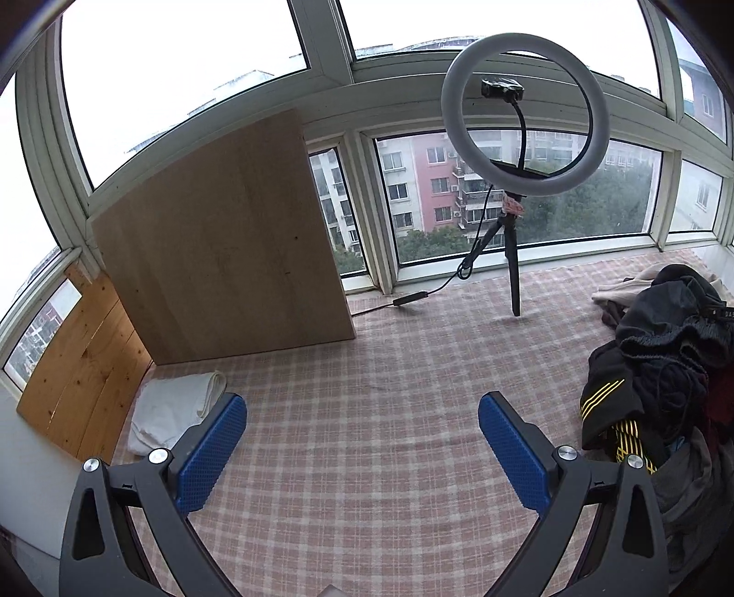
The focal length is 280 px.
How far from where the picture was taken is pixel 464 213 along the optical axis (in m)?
0.53

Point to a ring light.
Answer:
(525, 110)

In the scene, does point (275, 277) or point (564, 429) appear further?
point (275, 277)

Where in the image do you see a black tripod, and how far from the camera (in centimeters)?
[509,257], 42.5 centimeters

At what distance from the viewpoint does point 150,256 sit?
0.43 m

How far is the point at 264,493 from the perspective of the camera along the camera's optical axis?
0.32 m

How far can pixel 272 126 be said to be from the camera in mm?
330

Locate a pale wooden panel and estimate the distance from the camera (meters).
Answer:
(220, 244), 0.421 meters

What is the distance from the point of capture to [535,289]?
1.626 feet

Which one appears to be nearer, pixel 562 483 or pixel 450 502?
pixel 562 483

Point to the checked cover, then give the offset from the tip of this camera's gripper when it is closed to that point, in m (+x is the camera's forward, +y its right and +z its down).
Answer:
[367,368], offset (0.325, 0.008, 0.057)

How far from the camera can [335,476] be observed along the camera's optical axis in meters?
0.33

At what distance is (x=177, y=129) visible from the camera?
1.075ft

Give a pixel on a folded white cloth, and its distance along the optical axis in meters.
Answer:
(175, 409), 0.422 meters

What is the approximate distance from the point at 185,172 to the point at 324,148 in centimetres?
23.9

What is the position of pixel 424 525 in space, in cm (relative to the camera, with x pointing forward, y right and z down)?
(25.7, 7.3, 25.2)

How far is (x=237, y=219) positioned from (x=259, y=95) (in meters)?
0.21

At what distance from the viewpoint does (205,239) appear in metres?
0.42

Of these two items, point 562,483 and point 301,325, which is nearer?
point 562,483

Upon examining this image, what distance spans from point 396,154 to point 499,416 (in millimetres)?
487

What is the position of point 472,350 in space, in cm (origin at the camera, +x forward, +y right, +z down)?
(43.2, 17.8, 6.3)

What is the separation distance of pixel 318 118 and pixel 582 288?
596 mm
